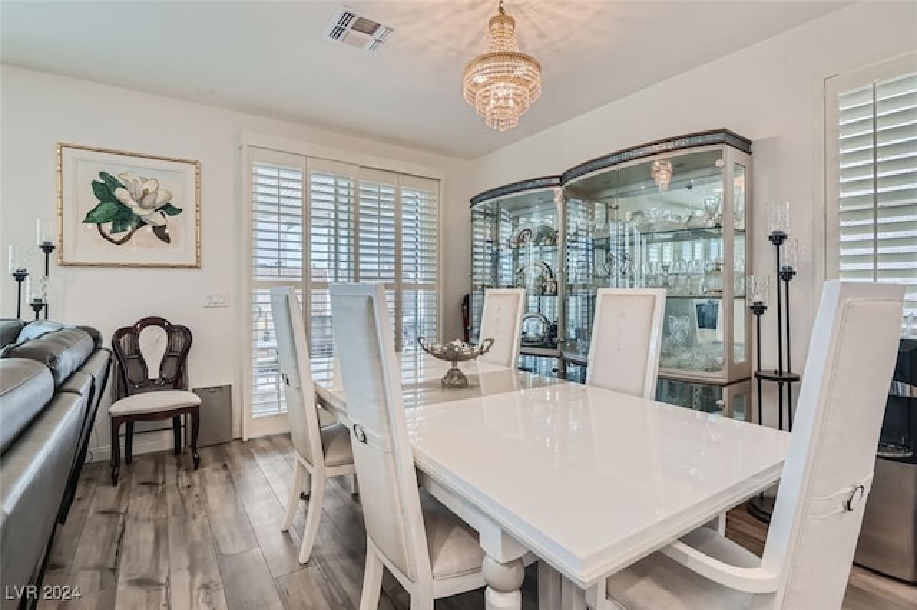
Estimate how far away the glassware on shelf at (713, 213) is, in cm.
263.1
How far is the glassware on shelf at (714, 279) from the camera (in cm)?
261.7
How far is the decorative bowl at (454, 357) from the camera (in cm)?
212.9
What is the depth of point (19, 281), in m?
2.856
